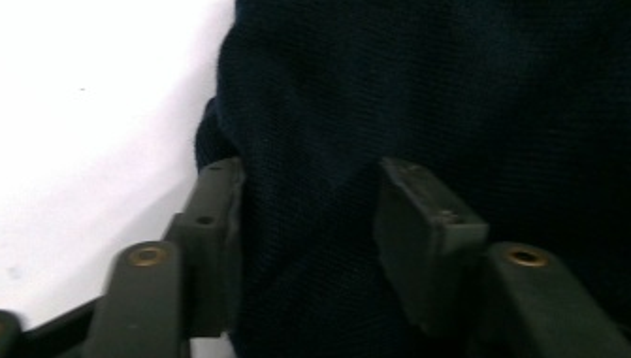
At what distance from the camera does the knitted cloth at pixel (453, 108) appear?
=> 0.107 m
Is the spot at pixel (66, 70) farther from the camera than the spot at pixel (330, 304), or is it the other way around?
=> The spot at pixel (66, 70)
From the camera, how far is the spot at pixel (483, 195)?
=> 0.106 m
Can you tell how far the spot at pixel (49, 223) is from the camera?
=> 0.106 m
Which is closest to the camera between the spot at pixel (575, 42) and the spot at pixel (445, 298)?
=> The spot at pixel (445, 298)
